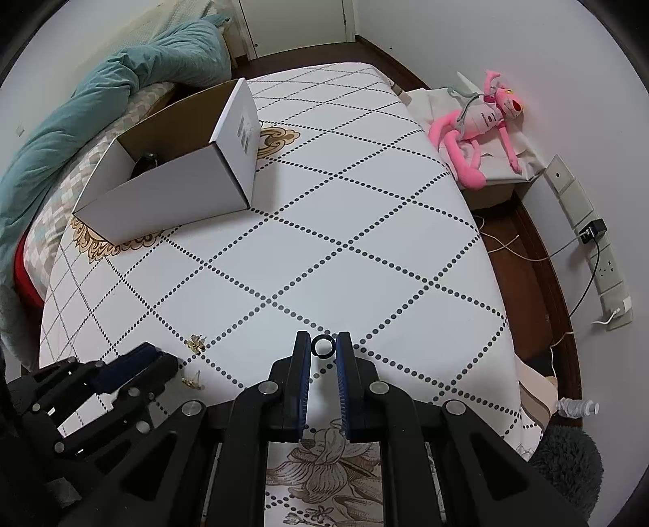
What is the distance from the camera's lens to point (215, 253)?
0.179 m

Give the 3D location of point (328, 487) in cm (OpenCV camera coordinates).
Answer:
(0.4, 12.6, 10.9)

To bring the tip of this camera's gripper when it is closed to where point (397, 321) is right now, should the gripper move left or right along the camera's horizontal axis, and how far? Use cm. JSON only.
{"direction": "right", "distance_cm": 4.4}

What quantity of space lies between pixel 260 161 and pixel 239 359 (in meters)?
0.174

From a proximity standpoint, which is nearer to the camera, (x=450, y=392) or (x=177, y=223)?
(x=450, y=392)

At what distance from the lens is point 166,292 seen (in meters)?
0.172

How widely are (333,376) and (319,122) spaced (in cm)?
23.9

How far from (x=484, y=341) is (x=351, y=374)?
0.103 meters

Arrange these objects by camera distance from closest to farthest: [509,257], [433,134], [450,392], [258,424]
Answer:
[258,424], [450,392], [433,134], [509,257]

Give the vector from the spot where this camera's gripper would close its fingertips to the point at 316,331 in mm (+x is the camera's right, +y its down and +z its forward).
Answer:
(-5, -2, 19)

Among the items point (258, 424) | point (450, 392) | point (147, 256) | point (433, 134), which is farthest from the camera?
point (433, 134)

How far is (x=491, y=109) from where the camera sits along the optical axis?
44.3 centimetres

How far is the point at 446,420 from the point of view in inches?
2.22

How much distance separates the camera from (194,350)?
0.151 meters

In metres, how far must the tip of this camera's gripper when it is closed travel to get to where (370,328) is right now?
0.032

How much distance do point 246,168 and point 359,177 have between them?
0.093 m

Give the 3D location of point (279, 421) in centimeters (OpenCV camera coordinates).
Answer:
(-1.3, 4.4, 6.5)

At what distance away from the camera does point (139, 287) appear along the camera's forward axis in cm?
17.9

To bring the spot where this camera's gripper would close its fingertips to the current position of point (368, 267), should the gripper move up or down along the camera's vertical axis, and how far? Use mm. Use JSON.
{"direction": "up", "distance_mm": 42}

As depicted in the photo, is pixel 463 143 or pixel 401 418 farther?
pixel 463 143

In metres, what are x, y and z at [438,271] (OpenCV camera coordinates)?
(0.076, -0.002, 0.152)

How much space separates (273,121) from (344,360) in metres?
0.264

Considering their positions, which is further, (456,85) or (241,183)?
(456,85)

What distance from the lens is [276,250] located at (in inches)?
6.82

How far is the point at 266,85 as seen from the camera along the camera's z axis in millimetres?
292

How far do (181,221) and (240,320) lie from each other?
0.361ft

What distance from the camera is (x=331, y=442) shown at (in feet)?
0.397
